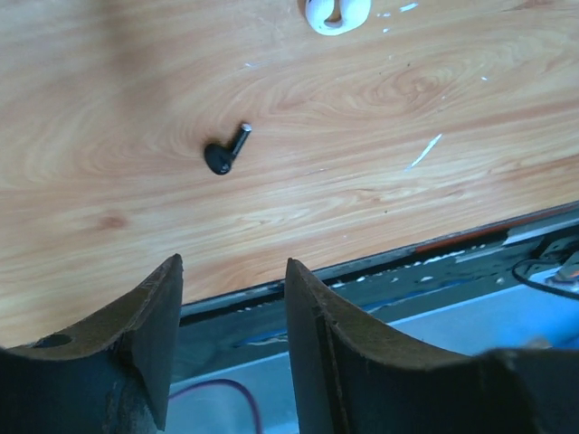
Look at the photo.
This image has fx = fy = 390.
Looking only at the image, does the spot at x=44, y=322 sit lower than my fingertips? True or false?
true
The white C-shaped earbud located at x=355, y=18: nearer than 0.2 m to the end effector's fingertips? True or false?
true
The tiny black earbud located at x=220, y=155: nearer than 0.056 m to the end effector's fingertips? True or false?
false
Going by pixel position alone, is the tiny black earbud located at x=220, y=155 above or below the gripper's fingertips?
above
